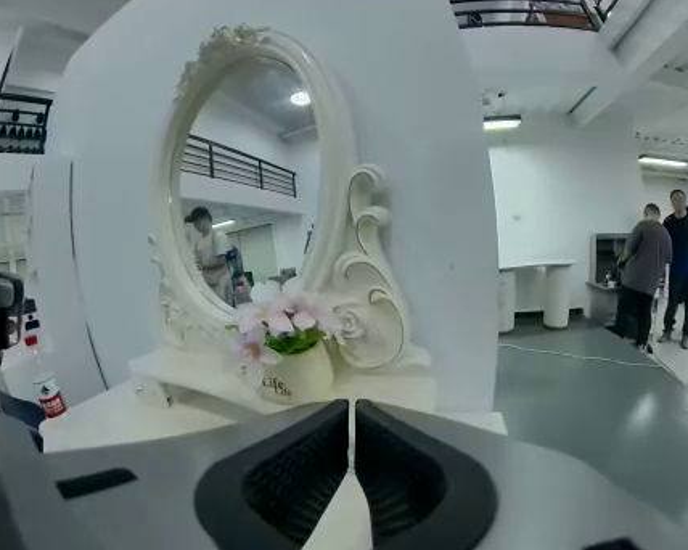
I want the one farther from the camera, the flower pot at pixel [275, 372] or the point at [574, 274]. point at [574, 274]
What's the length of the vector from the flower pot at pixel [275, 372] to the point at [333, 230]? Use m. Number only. 0.221
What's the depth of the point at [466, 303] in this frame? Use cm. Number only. 34.7
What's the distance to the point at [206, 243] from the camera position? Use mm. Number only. 571
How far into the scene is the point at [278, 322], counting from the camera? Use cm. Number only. 26.5
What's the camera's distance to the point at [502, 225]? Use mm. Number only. 2500
